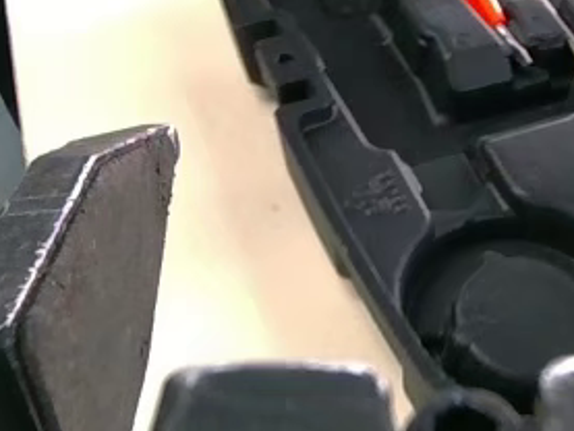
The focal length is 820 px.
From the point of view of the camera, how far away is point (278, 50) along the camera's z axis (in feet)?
0.728

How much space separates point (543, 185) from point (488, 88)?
40 millimetres

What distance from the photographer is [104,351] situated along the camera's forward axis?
7.7cm

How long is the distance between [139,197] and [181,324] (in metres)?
0.110

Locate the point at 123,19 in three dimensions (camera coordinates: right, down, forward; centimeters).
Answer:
(-5.3, -6.4, 26.9)

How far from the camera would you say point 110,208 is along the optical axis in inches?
3.14

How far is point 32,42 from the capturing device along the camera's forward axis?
0.865 ft

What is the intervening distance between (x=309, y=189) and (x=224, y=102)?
0.196 ft

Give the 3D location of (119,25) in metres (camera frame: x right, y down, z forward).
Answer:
(-0.054, -0.062, 0.268)

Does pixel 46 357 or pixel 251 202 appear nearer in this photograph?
pixel 46 357

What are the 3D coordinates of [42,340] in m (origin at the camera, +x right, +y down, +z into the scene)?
(-0.018, 0.009, 0.066)

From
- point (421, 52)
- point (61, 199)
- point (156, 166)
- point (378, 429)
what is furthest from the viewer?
point (421, 52)

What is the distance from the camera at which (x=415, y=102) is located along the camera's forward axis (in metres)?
0.231

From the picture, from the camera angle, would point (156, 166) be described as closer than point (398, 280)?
Yes

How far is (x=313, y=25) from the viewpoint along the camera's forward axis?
0.250 metres

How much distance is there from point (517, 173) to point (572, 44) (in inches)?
2.22

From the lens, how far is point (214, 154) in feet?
0.757

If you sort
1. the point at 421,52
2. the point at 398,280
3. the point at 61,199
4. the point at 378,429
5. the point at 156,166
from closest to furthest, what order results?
the point at 378,429
the point at 61,199
the point at 156,166
the point at 398,280
the point at 421,52

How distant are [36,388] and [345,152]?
14.9cm

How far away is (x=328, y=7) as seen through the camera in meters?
0.255

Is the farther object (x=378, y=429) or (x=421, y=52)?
(x=421, y=52)

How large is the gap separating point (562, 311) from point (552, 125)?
0.053 metres

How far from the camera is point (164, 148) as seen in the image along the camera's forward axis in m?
0.104
